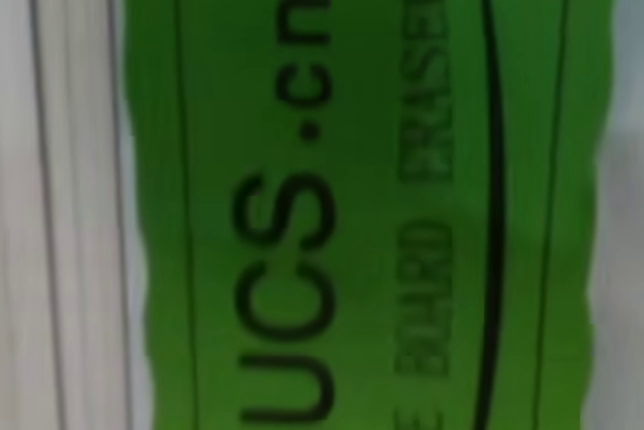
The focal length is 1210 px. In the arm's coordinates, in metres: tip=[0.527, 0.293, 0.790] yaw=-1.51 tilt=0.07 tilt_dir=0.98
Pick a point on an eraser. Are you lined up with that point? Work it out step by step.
Eraser: pixel (373, 187)
Going straight down, the gripper lands at: (311, 202)
Error right in the image ≈ 0.008 m
Error up in the image ≈ 0.003 m
Image right, in the arm's axes = (cos(yaw), sin(yaw)) = (cos(-1.51), sin(-1.51)) = (0.061, -0.998)
Image up, in the arm's axes = (-sin(yaw), cos(yaw)) = (0.998, 0.061)
Move = error right × image right + error up × image up = 0.008 × (0.061, -0.998) + 0.003 × (0.998, 0.061) = (0.003, -0.008) m
Goal = tip + move = (0.527, 0.293) + (0.003, -0.008) = (0.530, 0.285) m
Length of the move = √(0.003² + (-0.008)²) = 0.009 m
Lined up (within 0.02 m)? 0.009 < 0.02, so yes
